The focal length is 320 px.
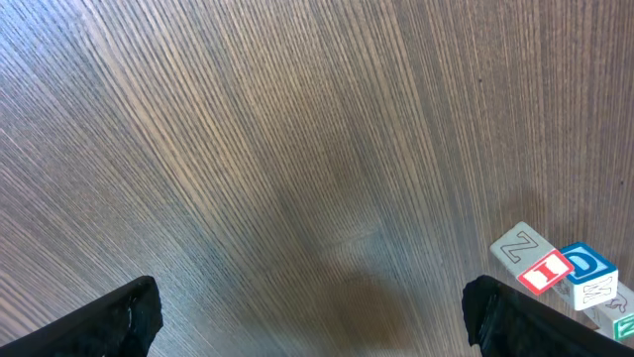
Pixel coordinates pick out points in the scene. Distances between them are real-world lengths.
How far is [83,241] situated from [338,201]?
0.494 feet

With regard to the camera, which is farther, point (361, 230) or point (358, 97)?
point (361, 230)

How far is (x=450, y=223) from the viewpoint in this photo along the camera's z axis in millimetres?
215

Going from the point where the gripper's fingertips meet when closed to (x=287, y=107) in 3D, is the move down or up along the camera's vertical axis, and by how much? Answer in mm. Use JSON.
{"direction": "up", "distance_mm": 71}

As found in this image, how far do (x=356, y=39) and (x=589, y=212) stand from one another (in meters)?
0.210

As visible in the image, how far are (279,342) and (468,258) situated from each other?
15.5 centimetres

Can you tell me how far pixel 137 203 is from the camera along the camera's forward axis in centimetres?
17.9

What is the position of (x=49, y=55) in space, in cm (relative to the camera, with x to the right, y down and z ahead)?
(-12.0, -5.5, 14.1)

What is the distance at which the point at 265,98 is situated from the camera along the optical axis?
0.532 ft

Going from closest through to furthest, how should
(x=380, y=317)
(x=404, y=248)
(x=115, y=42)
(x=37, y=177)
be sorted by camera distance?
(x=115, y=42) → (x=37, y=177) → (x=404, y=248) → (x=380, y=317)

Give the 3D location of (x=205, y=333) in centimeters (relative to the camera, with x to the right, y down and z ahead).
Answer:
(-8.3, 11.2, 23.3)

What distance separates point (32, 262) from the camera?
187 millimetres

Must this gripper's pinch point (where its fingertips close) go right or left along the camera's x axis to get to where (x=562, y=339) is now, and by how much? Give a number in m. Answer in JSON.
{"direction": "right", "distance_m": 0.048}

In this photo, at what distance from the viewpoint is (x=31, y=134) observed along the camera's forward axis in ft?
0.509

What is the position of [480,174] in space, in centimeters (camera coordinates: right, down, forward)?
(10.1, -0.3, 20.0)

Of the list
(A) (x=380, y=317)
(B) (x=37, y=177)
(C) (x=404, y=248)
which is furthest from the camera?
(A) (x=380, y=317)

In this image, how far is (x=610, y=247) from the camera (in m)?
0.246

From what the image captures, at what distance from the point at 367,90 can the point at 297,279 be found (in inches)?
5.18

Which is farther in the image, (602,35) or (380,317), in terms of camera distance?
(380,317)

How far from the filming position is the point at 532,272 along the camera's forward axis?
0.202m

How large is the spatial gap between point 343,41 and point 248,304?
0.180m

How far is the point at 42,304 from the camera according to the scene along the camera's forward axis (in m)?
0.202

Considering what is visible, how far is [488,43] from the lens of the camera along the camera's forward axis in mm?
164

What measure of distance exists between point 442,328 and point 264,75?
0.795 ft

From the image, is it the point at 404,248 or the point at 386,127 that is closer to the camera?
the point at 386,127

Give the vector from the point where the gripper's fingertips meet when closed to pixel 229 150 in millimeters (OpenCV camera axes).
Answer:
(-47, -49, 77)

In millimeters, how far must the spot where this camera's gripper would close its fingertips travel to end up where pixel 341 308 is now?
157
